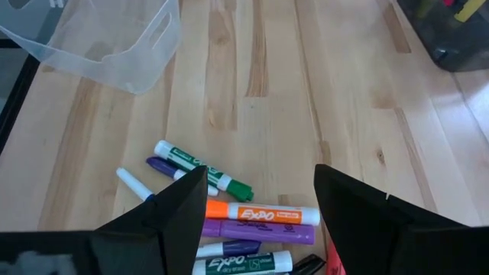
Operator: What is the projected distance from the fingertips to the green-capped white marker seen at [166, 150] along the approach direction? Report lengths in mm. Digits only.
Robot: 156
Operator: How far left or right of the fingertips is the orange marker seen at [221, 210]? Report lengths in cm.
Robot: 3.2 left
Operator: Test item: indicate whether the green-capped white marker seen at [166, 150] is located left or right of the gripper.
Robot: left
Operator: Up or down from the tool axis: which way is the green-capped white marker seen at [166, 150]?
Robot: down
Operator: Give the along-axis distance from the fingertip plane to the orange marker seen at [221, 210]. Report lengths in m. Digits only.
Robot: 0.112
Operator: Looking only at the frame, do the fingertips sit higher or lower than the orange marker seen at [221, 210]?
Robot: higher
